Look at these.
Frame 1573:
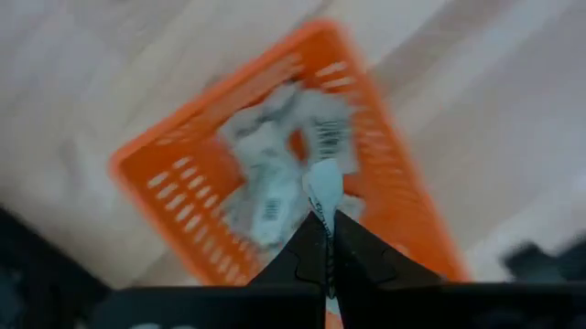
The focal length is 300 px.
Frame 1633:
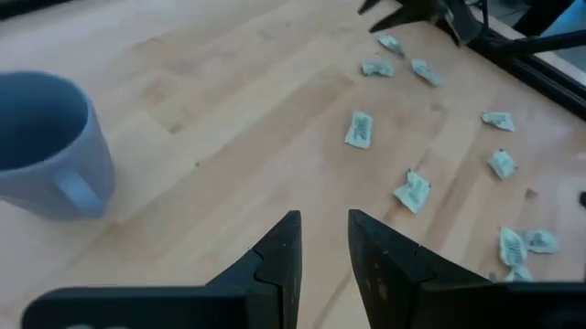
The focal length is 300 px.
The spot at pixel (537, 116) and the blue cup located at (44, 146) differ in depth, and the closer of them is the blue cup located at (44, 146).
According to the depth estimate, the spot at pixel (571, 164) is 17.9 in from the camera.
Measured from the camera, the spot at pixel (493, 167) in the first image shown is 7.2 in away.
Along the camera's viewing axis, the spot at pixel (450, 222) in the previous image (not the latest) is 7.7 in out.
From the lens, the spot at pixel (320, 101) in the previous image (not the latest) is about 6.1 in away.
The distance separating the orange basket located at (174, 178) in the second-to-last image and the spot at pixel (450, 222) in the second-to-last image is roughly 6.8 in.
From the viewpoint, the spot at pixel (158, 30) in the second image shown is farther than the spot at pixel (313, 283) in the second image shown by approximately 4.9 in.
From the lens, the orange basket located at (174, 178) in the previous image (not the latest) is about 6.0 in away.
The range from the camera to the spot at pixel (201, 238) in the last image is 10.7 in.
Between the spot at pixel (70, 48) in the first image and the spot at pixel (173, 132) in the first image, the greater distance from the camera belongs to the spot at pixel (70, 48) in the first image.
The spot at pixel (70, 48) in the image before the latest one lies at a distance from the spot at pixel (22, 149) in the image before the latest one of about 2.7 in.
